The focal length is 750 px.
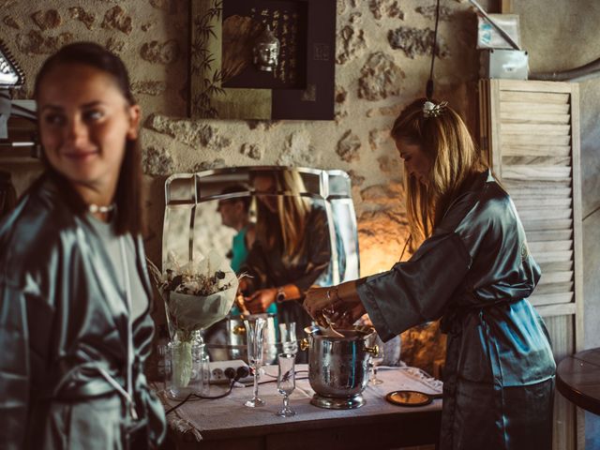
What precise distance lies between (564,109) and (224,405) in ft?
5.99

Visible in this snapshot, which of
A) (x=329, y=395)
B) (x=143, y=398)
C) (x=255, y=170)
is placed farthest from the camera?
(x=255, y=170)

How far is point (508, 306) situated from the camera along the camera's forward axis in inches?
87.1

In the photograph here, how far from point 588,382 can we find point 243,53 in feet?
5.61

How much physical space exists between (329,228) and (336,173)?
0.23m

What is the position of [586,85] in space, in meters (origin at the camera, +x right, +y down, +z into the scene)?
(1.26, -0.61, 3.30)

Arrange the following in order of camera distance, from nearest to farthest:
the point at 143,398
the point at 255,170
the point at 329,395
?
the point at 143,398 < the point at 329,395 < the point at 255,170

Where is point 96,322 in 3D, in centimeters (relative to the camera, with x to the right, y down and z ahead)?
(-31, 15, 113)

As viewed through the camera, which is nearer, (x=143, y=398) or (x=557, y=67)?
(x=143, y=398)

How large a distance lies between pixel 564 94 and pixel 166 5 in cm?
164

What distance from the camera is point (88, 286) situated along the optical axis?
112 centimetres

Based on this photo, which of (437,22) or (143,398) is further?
(437,22)

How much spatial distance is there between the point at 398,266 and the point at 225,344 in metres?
0.95

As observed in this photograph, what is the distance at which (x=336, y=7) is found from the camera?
118 inches

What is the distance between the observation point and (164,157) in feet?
9.47

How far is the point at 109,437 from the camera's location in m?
1.16

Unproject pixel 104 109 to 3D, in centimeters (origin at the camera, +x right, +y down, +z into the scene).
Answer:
(-31, -18, 117)

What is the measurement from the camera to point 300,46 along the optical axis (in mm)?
2979

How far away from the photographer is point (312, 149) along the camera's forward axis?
3045 millimetres

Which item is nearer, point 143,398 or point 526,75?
point 143,398

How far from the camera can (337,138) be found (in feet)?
10.1

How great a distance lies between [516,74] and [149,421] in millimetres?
2316

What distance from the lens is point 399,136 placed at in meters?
2.34
